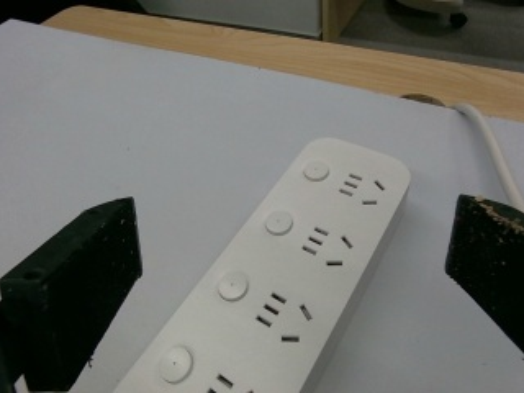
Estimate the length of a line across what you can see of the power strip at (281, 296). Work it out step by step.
Real span ≈ 6.7 cm
Edges: (224, 251), (330, 334)
Apparent span = √((330 − 224)² + (334 − 251)²) = 135 px
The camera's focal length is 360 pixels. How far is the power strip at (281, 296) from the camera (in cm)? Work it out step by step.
Depth = focal length × real span / apparent span = 360 × 6.7 / 135 = 17.9 cm
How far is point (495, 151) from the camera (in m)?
0.234
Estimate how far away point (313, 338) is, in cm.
15.7
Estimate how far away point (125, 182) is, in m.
0.274
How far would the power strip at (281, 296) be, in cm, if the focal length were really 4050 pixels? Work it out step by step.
Depth = focal length × real span / apparent span = 4050 × 6.7 / 135 = 201.0 cm
